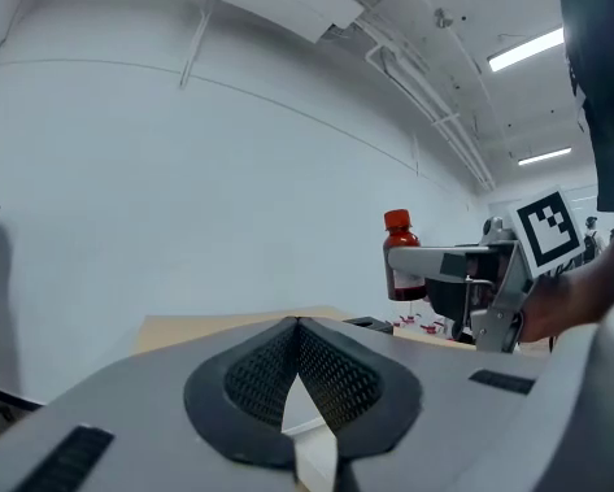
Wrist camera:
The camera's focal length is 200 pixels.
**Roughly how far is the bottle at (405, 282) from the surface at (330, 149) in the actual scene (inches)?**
I get 55.5 in.

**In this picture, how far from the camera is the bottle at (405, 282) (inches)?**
8.8 in, roughly.

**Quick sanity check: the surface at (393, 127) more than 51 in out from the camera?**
yes

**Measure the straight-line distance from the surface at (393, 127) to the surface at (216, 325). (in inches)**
About 99.7 in, straight-line.

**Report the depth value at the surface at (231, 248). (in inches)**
I'd say 39.2 in.

